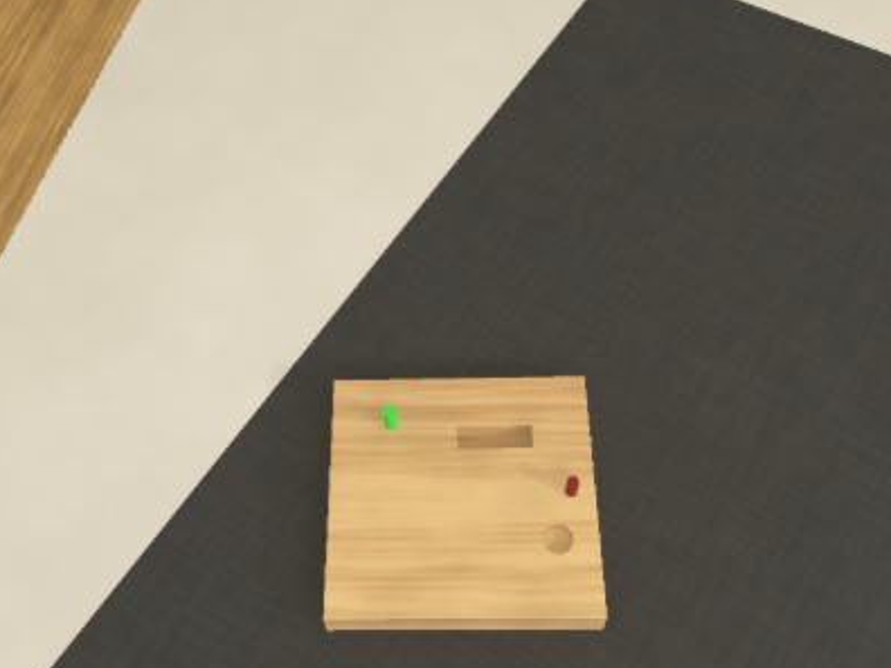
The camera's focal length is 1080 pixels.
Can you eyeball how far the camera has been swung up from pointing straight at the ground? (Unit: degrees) Approximately 32 deg.
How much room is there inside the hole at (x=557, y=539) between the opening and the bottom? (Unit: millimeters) Approximately 3 mm.
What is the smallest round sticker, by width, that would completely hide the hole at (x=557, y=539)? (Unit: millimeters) Approximately 10 mm.
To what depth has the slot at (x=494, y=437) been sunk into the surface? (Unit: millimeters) Approximately 8 mm.
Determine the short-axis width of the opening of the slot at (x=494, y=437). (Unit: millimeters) Approximately 9 mm.
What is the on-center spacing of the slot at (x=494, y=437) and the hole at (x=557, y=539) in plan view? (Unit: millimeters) Approximately 42 mm.
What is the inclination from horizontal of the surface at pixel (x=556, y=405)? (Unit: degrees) Approximately 0 deg.
